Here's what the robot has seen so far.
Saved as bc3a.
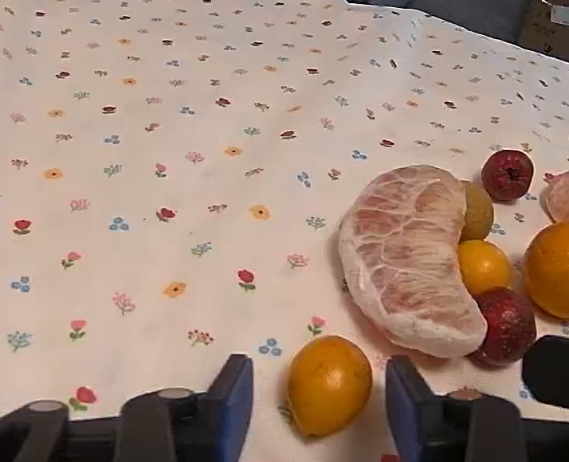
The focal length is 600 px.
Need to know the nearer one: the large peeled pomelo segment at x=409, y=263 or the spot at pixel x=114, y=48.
the large peeled pomelo segment at x=409, y=263
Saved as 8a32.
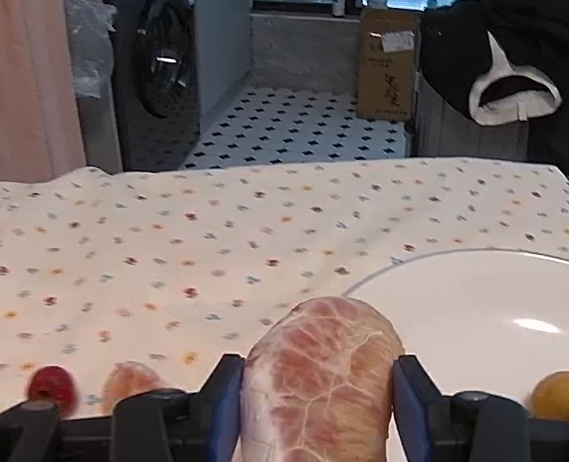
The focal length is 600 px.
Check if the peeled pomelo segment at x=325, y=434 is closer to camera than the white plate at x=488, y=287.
yes
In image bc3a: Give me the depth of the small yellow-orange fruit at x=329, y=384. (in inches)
approximately 6.0 inches
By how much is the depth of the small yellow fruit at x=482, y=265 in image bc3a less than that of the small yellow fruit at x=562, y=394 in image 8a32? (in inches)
1.3 inches
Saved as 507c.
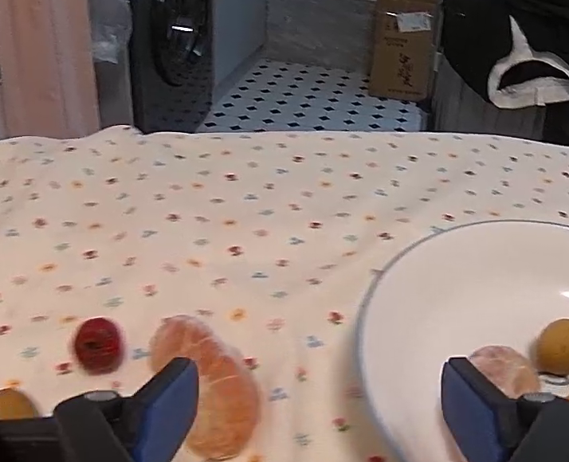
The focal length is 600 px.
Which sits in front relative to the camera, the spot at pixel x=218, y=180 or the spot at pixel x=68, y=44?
the spot at pixel x=218, y=180
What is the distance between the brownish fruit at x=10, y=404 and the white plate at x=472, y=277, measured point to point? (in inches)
approximately 8.8 inches
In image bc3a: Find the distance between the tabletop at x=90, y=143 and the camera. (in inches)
approximately 9.6 inches
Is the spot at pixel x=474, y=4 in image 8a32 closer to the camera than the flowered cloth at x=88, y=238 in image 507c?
no
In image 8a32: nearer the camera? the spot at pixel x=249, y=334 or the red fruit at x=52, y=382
the red fruit at x=52, y=382
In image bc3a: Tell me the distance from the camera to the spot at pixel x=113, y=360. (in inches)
approximately 6.6 inches
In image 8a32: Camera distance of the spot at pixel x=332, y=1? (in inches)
approximately 102.0 inches
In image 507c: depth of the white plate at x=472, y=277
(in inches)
approximately 11.4 inches
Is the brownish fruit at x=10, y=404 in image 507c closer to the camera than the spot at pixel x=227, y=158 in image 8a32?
yes
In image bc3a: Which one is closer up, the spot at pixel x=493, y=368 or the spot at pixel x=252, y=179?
the spot at pixel x=493, y=368
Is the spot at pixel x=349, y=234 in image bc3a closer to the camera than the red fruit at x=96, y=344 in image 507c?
yes
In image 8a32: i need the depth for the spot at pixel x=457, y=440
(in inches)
approximately 3.9 inches
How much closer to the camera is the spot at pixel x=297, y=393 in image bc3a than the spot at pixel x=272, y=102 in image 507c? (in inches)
85.6 inches
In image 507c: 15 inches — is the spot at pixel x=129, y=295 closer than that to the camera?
yes
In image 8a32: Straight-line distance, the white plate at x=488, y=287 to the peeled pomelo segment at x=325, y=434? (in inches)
approximately 7.6 inches
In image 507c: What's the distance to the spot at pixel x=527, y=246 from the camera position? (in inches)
approximately 11.8 inches
